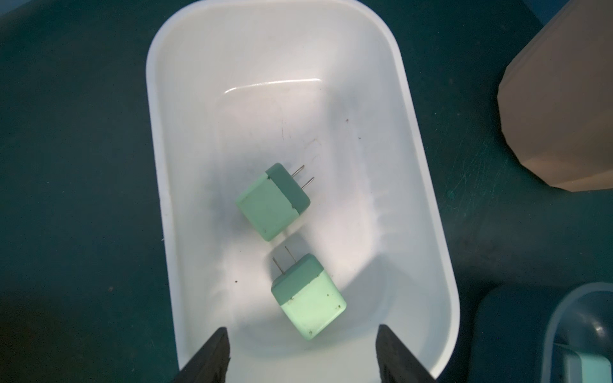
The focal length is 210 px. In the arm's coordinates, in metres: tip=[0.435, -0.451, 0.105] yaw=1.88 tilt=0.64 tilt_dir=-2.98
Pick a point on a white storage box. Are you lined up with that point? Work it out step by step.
White storage box: pixel (155, 132)
Where the gripper would land if lowered straight down: (294, 291)
Gap right in the picture ≈ -0.080 m
Gap up in the picture ≈ 0.091 m
Picture right, in the arm's axes = (cos(yaw), sin(yaw)) = (cos(1.88), sin(1.88)) = (-0.304, 0.953)
Picture up, in the arm's axes = (-sin(yaw), cos(yaw)) = (-0.953, -0.304)
Move = gap right × picture right + gap up × picture up = -0.080 × (-0.304, 0.953) + 0.091 × (-0.953, -0.304) = (-0.062, -0.104) m
New position = tip + move = (0.435, -0.451) + (-0.062, -0.104) = (0.373, -0.555) m
Length of the move = √((-0.062)² + (-0.104)²) = 0.121 m
Lined up (within 0.02 m)? 0.121 ≥ 0.02, so no
